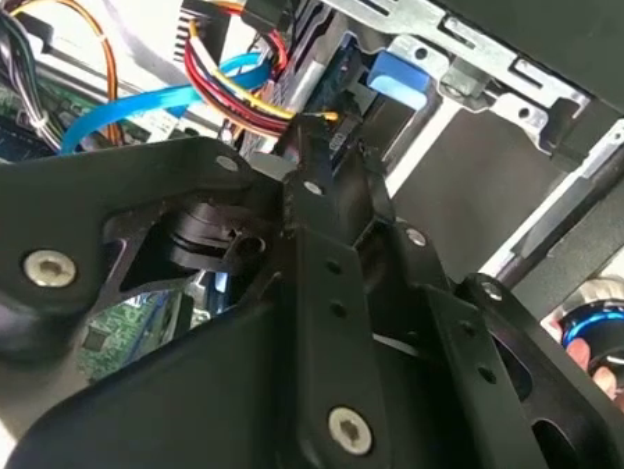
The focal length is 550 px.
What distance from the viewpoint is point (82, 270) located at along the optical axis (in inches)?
2.83

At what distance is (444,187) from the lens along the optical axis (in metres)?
0.27

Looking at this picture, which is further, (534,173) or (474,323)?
(534,173)

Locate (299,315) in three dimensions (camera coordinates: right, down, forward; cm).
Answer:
(-0.2, 1.1, 7.8)

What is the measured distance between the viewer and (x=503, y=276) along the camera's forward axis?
0.590 ft

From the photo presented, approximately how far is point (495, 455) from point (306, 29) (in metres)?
0.17

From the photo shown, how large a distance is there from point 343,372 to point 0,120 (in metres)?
0.30

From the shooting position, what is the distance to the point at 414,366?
0.300ft

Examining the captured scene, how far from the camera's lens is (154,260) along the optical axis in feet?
0.37

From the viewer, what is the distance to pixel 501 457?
2.83 inches

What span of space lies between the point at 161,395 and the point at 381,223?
70 mm

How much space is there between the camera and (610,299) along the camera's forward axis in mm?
401

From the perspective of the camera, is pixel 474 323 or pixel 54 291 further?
pixel 474 323

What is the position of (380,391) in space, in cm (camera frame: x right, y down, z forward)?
(0.9, 2.0, 7.2)

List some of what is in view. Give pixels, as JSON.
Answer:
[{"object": "light-blue cable", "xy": [143, 107]}]

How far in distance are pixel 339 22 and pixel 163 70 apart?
173 mm

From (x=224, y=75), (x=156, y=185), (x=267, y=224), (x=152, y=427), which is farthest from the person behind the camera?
(x=224, y=75)

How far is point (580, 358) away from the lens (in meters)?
0.39
